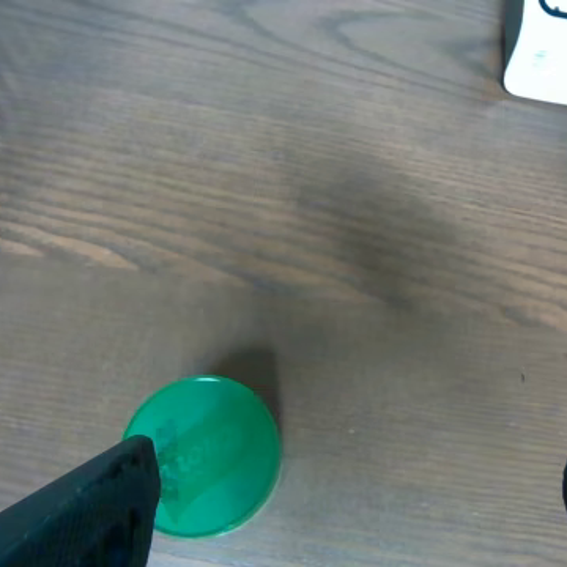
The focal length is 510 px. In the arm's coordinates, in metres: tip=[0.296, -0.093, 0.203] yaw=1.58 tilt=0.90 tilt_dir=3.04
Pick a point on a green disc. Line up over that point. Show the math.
Green disc: at (205, 419)
Spot straight below the gripper: (299, 502)
Error right in the picture ~ -0.045 m
Error up in the picture ~ 0.028 m
Picture right, in the arm's axes = (cos(yaw), sin(yaw)) = (cos(1.58), sin(1.58)) = (-0.009, 1.000)
Picture up, in the arm's axes = (-sin(yaw), cos(yaw)) = (-1.000, -0.009)
Move = error right * picture right + error up * picture up = -0.045 * (-0.009, 1.000) + 0.028 * (-1.000, -0.009) = (-0.028, -0.045) m
New position = tip + move = (0.296, -0.093) + (-0.028, -0.045) = (0.268, -0.138) m
Distance to move = sqrt((-0.028)**2 + (-0.045)**2) = 0.053 m
Lined up before the move (within 0.02 m)? 0.053 >= 0.02, so no
